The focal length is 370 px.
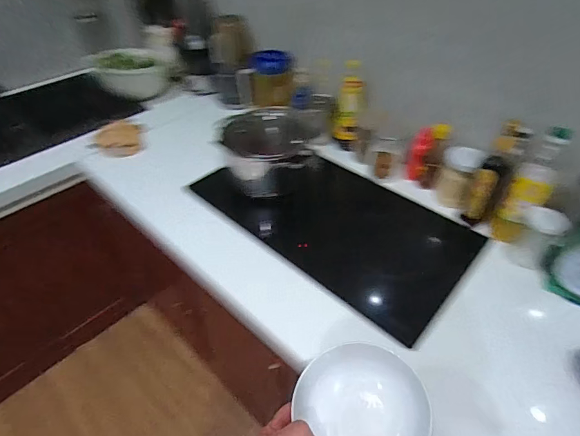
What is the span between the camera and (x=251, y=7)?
1.135 meters

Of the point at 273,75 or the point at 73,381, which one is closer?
the point at 273,75

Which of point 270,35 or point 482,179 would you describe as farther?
point 270,35

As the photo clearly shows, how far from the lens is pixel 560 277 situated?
2.531 feet

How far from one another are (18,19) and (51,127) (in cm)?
37.9

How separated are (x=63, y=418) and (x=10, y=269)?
547 mm

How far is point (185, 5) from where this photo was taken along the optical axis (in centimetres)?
124.3

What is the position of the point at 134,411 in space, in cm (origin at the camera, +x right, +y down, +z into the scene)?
(-55.9, 69.5, 132.5)

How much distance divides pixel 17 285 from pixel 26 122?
2.066ft

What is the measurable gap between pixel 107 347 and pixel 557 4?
1.736 metres

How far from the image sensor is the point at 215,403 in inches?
53.81

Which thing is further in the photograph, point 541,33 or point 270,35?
point 270,35

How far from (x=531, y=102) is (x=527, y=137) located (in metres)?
0.277

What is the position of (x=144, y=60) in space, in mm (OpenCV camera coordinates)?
(-531, -573, 1343)

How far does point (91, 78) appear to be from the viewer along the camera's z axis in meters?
1.421

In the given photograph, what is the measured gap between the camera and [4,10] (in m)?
1.239

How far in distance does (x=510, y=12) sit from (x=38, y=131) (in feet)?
5.387

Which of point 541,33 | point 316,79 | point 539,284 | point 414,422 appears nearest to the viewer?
point 414,422

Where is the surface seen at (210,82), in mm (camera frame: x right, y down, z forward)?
(-285, -486, 1322)

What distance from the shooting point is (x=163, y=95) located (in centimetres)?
138.9

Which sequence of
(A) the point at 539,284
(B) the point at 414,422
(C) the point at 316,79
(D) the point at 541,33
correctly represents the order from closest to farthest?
(B) the point at 414,422, (A) the point at 539,284, (D) the point at 541,33, (C) the point at 316,79

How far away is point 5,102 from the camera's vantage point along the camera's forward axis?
1355 mm

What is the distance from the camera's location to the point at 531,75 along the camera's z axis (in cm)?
95.5
